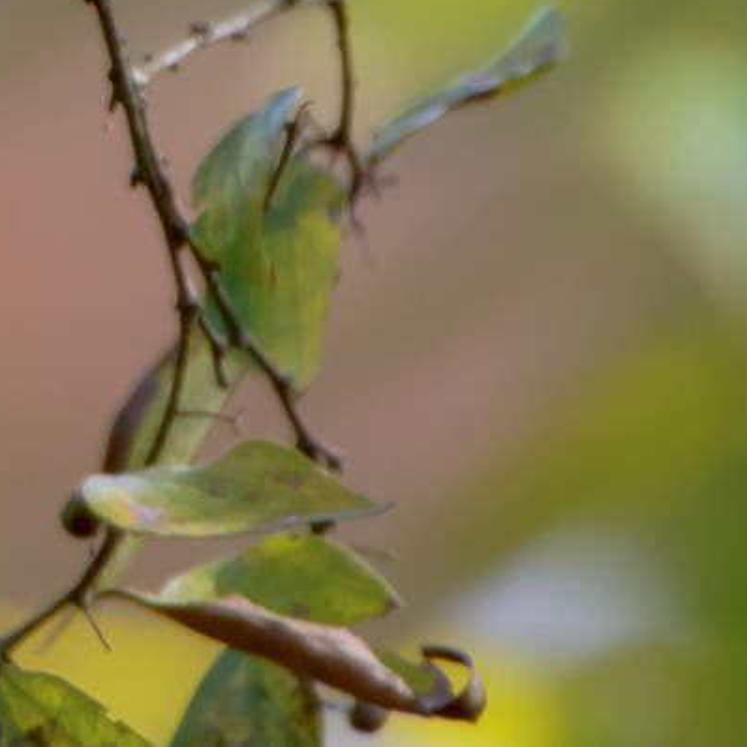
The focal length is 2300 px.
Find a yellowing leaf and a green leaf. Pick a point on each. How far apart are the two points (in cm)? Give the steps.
Yellowing leaf: at (327, 657), depth ≈ 35.5 cm
Green leaf: at (226, 494), depth ≈ 35.8 cm
Difference across the image ≈ 2.9 cm
Depth difference = 35.8 − 35.5 = 0.3 cm
Total distance = √(difference across the image² + depth difference²) = √(2.9² + 0.3²) = 2.9 cm
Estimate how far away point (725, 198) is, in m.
0.576
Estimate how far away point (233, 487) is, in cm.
35.9
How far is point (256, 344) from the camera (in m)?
0.417
